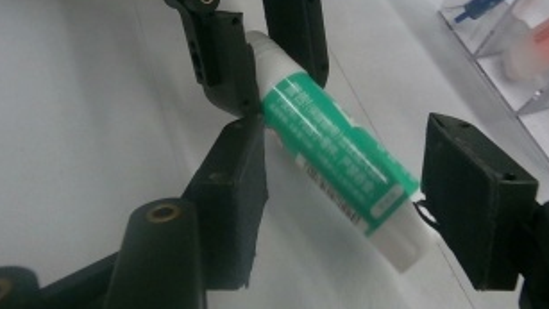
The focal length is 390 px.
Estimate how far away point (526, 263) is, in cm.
7.1
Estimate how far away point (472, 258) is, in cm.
8.0
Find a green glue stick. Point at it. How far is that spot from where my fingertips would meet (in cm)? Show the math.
Where the fingertips would meet: pixel (341, 145), depth: about 11.2 cm
Green glue stick: pixel (340, 156), depth: about 12.2 cm
Forward = object depth - fingertip depth = 12.2 - 11.2 = 1.0 cm
Right of the fingertips: about 0.1 cm
Down from the fingertips: about 0.4 cm
Straight-line distance = sqrt(forward^2 + right^2 + down^2) = sqrt(1.0^2 + 0.1^2 + 0.4^2) = 1.1 cm
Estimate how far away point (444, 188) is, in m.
0.092
